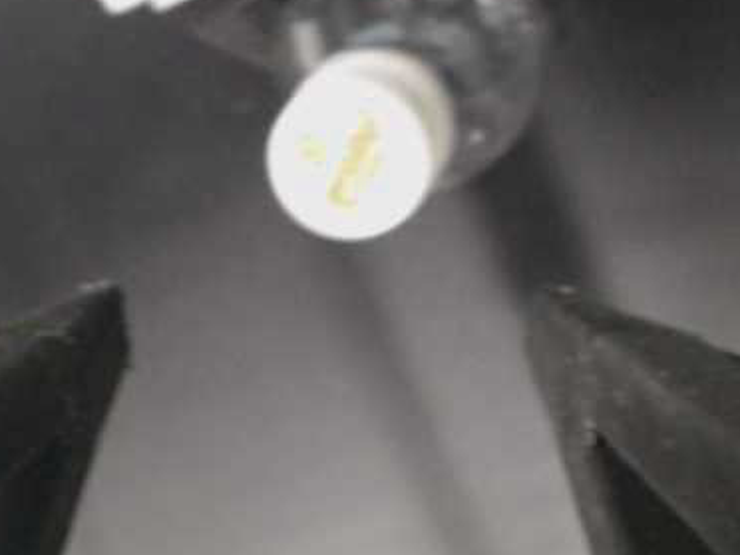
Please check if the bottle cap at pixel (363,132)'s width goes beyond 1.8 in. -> No
